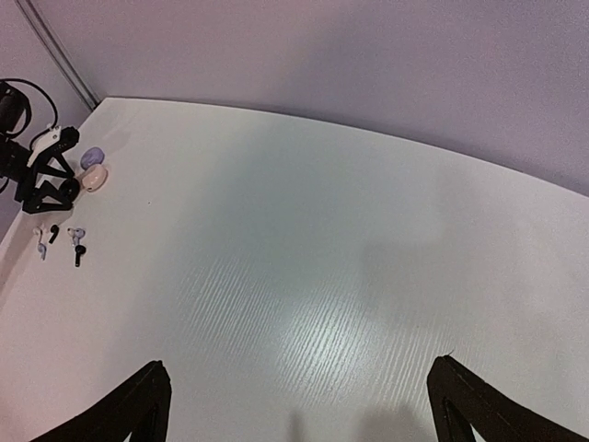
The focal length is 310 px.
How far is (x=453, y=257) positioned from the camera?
12.27 inches

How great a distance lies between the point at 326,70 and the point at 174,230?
0.284 metres

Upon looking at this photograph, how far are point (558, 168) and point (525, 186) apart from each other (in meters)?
0.066

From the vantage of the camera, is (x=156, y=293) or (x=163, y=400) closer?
(x=163, y=400)

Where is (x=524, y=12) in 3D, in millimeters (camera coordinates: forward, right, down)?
(198, 218, -198)

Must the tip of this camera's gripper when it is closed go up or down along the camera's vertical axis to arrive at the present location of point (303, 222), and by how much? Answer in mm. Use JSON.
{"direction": "up", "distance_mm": 50}

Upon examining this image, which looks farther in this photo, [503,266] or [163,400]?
[503,266]

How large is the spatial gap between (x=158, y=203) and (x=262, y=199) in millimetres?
154

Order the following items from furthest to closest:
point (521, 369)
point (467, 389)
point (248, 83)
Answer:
1. point (248, 83)
2. point (521, 369)
3. point (467, 389)

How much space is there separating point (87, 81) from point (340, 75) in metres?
0.608

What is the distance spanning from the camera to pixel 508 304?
0.897 feet

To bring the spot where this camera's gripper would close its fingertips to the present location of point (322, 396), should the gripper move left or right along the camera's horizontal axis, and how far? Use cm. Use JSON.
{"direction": "right", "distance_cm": 2.4}

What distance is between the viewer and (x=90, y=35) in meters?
0.440

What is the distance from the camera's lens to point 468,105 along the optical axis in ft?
1.063

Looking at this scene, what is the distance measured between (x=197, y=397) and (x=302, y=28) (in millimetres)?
427

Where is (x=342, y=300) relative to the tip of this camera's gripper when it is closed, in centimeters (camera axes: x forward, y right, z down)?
(21.7, 4.7, 2.9)

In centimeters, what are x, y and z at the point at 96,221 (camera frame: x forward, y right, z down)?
(42.0, -31.0, 0.2)

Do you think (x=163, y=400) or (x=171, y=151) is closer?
(x=163, y=400)

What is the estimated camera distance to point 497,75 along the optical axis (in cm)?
27.2

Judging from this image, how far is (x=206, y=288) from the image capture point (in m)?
0.339

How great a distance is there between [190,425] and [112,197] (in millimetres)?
353

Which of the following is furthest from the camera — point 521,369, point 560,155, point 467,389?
point 560,155

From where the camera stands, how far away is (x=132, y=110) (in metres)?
0.554

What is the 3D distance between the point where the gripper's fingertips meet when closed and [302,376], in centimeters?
20.9

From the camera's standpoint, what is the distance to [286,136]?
43.5cm

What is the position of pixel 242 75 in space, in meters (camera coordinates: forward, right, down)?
(0.430, -0.079, -0.216)

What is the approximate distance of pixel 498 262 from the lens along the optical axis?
298 millimetres
